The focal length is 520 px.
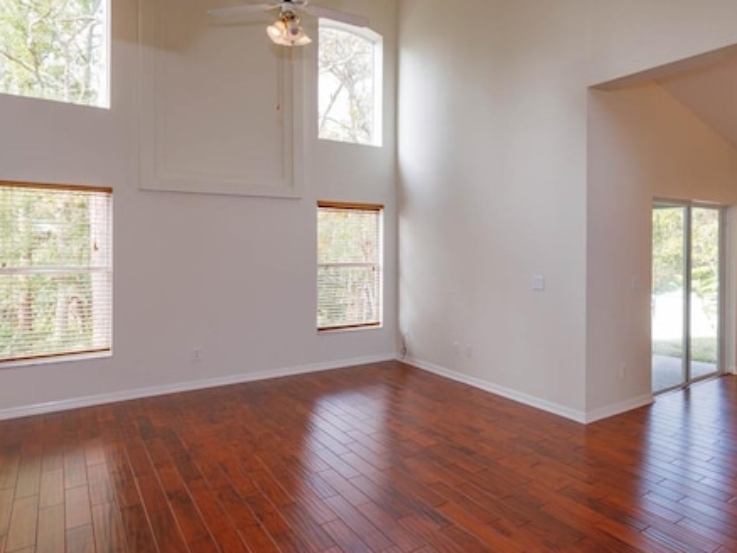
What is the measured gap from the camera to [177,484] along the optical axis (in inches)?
137

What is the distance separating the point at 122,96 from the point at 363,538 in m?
4.64

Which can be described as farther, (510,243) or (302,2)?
(510,243)

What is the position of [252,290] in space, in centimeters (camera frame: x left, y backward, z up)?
(125, -598, -15)

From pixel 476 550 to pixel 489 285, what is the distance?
3.07 metres

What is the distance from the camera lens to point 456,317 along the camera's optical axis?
576 centimetres

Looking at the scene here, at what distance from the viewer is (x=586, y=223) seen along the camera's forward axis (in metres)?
4.13

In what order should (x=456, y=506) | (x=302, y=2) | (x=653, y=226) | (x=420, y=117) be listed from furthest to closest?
(x=420, y=117), (x=653, y=226), (x=302, y=2), (x=456, y=506)

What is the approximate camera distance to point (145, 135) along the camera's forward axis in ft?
17.7

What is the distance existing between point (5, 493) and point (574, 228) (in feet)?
14.3

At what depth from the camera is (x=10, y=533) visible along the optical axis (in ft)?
9.92

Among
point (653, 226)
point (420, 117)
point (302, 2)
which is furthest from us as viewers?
point (420, 117)

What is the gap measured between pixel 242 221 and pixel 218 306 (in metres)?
0.95

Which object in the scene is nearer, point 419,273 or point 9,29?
point 9,29

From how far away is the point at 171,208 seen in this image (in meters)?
5.55

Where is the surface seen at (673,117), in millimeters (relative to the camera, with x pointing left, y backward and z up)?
(-3040, -4719, 1588)

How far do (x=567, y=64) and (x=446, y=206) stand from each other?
2.09 metres

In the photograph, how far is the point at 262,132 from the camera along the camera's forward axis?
5.99 meters

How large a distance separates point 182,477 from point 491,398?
2.81 metres

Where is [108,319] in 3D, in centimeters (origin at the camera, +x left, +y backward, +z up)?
(246, -538, -40)

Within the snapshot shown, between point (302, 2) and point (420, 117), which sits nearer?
point (302, 2)

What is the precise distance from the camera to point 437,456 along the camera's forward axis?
372cm

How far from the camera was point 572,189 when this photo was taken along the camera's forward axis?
4.23 meters
